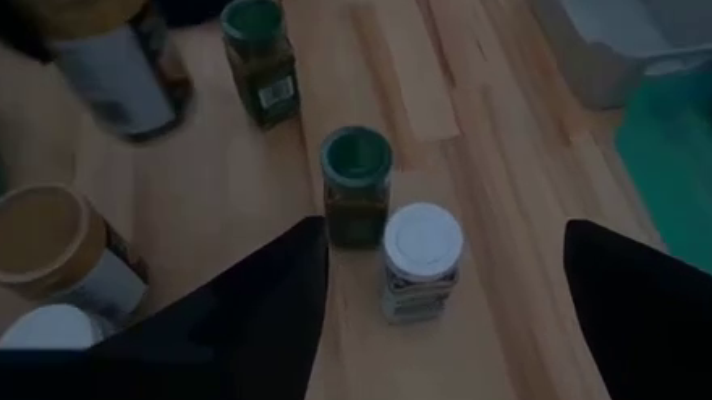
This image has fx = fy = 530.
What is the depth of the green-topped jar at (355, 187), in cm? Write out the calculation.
Real span ≈ 4.0 cm
Edge pixels: (324, 187), (389, 187)
Span in the image = 389 - 324 = 65 px
Depth = focal length * real span / span in the image = 530 * 4.0 / 65 = 32.6 cm
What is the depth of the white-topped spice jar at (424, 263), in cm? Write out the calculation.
Real span ≈ 4.0 cm
Edge pixels: (385, 262), (456, 264)
Span in the image = sqrt((456 - 385)^2 + (264 - 262)^2) = 71 px
Depth = focal length * real span / span in the image = 530 * 4.0 / 71 = 29.9 cm
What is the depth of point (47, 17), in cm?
23.0
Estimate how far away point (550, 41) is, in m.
0.529
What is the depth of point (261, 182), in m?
0.429
